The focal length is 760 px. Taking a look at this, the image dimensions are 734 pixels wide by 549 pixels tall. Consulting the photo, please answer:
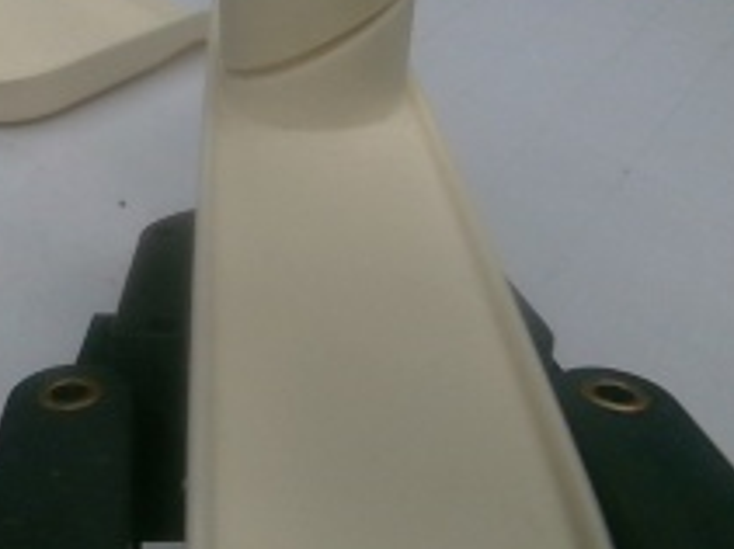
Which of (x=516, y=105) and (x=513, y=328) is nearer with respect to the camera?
(x=513, y=328)

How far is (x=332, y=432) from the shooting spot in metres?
0.073

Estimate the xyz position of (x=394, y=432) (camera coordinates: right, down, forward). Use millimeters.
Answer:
(2, 15, 74)

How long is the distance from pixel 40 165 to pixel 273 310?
0.167 meters

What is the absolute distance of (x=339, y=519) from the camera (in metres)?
0.067

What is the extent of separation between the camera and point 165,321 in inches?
3.36

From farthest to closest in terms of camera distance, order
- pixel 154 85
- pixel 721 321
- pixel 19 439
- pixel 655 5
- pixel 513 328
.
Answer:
pixel 655 5 → pixel 154 85 → pixel 721 321 → pixel 513 328 → pixel 19 439

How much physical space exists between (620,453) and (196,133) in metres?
0.195

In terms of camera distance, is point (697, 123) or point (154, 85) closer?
point (154, 85)

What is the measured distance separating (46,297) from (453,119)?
0.149 metres

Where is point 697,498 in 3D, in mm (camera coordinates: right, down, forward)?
(26, 18, 66)

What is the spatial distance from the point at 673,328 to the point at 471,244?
14.2 centimetres

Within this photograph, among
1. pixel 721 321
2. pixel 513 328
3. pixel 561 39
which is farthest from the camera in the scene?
pixel 561 39

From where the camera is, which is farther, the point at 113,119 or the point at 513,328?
the point at 113,119

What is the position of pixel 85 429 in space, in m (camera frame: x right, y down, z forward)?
(-0.026, 0.014, 0.066)

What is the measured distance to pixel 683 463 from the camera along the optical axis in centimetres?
7.0

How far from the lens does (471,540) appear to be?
0.218 feet

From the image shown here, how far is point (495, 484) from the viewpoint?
0.231 feet

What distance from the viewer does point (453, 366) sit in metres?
0.080

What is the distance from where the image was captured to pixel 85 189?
215 millimetres

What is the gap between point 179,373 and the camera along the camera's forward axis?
0.080 metres

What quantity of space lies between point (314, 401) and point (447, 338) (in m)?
0.016

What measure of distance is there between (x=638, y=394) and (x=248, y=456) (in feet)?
0.128
